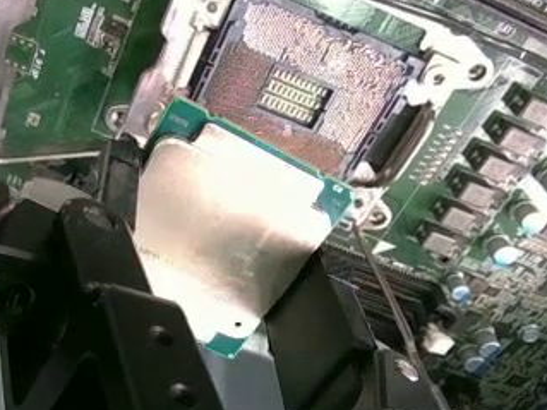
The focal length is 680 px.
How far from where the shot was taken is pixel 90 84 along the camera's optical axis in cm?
20.7

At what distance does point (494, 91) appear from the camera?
8.78 inches

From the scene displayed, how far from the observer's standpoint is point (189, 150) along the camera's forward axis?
14.0 cm

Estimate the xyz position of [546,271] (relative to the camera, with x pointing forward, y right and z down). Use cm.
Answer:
(26.2, 9.8, 2.5)

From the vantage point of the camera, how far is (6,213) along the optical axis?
10.3cm

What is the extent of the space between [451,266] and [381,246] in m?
0.028

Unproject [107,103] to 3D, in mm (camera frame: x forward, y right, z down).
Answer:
(211, -52, -32)

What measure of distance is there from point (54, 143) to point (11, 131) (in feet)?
0.047

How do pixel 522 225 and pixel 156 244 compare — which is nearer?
pixel 156 244

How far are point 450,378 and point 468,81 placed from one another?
0.419 ft

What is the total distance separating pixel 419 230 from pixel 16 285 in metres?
0.168

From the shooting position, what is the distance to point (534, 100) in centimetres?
21.9

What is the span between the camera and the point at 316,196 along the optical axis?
0.150 m

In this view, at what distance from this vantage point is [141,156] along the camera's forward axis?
0.468 feet

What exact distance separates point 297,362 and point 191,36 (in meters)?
0.102

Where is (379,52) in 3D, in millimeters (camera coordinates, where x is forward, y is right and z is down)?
(210, 30, -44)

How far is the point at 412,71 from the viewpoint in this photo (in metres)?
0.212

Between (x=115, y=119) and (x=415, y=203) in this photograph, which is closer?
(x=115, y=119)

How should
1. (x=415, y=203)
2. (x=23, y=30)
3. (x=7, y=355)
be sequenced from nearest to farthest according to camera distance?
(x=7, y=355) < (x=23, y=30) < (x=415, y=203)

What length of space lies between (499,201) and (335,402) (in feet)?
0.457

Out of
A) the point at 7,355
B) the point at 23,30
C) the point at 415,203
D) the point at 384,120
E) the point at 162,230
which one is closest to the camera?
the point at 7,355

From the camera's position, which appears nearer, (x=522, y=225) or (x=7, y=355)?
(x=7, y=355)

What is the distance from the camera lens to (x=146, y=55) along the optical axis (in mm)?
204
